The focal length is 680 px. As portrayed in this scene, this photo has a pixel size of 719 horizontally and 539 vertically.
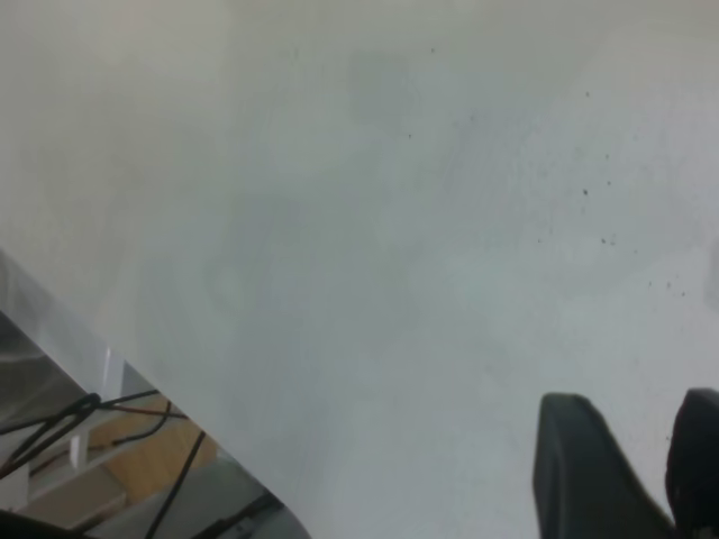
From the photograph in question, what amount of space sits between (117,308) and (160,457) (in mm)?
1583

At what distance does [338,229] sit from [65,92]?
196 mm

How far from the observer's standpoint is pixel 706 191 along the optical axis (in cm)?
20.1

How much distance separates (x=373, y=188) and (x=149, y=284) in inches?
6.57

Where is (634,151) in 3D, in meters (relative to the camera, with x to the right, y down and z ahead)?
(0.085, -0.038, 0.210)

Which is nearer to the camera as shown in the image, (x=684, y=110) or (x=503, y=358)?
(x=684, y=110)

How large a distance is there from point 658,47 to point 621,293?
0.248ft

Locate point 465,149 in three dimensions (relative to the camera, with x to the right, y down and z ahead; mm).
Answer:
(40, -45, 243)

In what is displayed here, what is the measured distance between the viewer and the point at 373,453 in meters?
0.308

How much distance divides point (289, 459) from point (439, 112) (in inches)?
7.54

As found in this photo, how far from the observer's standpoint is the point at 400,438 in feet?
0.971

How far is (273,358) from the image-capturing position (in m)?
0.333

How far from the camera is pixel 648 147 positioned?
20.7 centimetres

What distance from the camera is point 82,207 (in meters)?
0.401

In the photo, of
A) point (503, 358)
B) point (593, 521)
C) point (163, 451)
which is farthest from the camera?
point (163, 451)

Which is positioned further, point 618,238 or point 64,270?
point 64,270

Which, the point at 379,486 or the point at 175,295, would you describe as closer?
the point at 379,486

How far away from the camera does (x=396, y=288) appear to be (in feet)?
0.908

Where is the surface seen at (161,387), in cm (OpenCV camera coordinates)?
(-11.2, 6.6, 39.9)

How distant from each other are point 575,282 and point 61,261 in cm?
32.6

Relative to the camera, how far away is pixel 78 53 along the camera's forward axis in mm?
364

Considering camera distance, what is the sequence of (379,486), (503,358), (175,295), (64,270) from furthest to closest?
(64,270) → (175,295) → (379,486) → (503,358)

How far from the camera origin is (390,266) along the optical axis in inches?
10.87
